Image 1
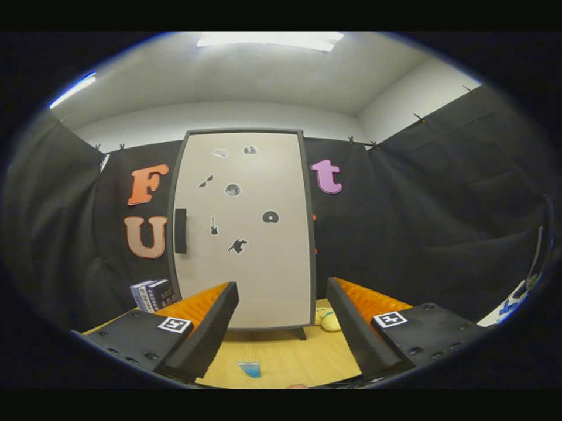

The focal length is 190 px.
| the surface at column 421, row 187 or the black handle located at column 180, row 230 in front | The black handle located at column 180, row 230 |
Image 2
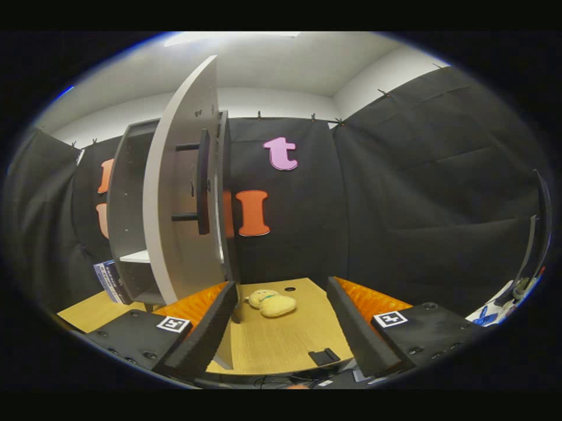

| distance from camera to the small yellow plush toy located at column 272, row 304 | 0.646 meters |
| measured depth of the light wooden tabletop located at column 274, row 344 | 0.450 meters |
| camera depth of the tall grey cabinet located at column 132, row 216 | 0.594 meters |
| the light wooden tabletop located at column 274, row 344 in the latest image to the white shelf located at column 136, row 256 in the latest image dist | 0.583 meters |
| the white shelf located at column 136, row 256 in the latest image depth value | 0.519 meters |
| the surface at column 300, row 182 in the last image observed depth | 1.195 meters |
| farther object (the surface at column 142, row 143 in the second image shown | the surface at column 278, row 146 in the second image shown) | The surface at column 278, row 146 in the second image shown |
